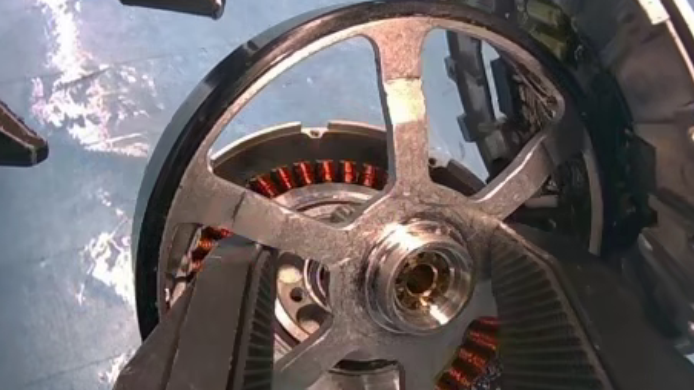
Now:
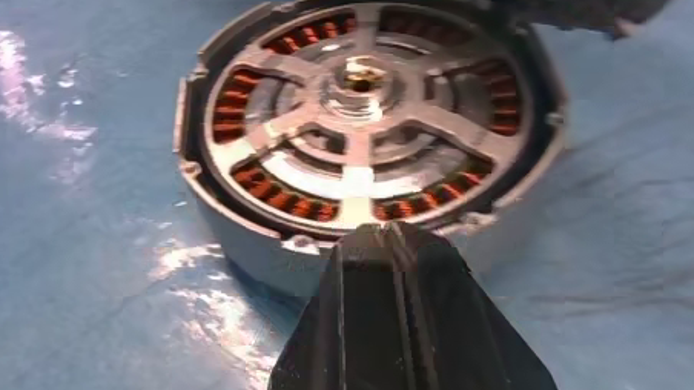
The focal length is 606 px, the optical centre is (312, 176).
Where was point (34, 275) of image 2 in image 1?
out of view
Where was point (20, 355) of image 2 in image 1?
out of view
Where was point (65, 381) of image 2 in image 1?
out of view
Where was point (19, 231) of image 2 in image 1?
out of view
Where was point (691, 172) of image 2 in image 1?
out of view
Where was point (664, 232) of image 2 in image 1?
out of view
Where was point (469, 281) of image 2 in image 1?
on the gripper
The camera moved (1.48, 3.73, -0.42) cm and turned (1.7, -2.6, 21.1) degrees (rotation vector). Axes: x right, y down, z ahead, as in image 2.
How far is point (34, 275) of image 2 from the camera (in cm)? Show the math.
Match in image 1: out of view, so can't triangulate
Depth by eye ≈ 17.4 cm
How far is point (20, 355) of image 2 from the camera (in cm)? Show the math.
Match in image 1: out of view, so can't triangulate
Depth by eye ≈ 16.0 cm
